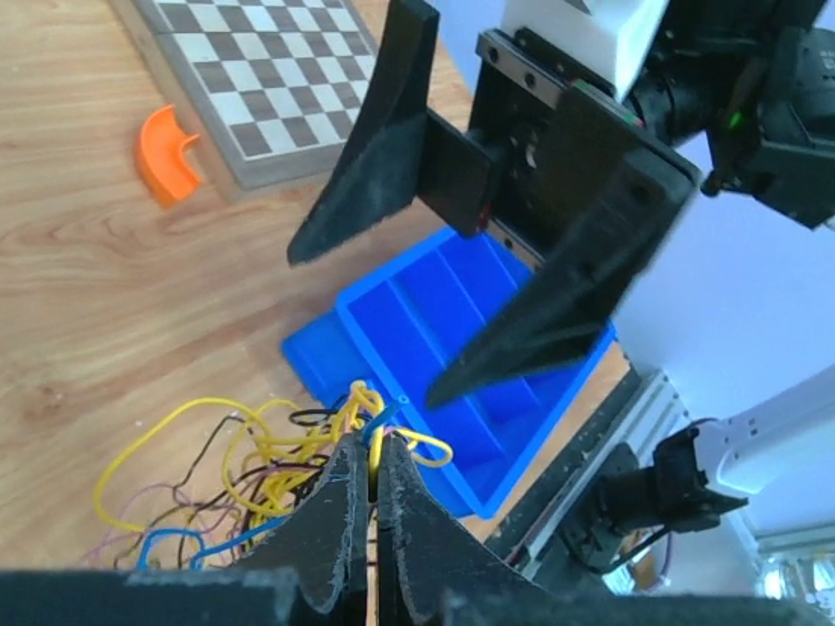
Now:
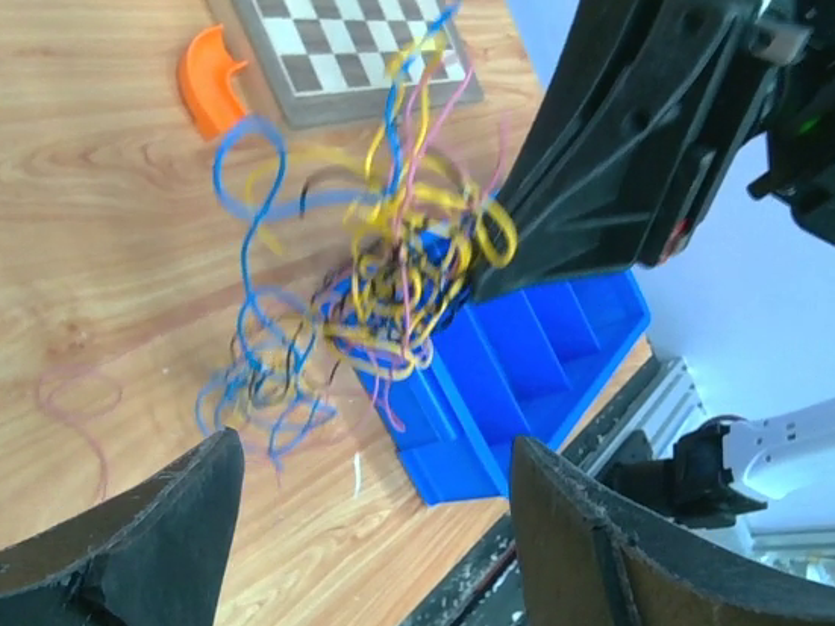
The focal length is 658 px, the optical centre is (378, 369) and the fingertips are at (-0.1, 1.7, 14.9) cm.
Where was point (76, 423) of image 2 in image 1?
[57, 478]
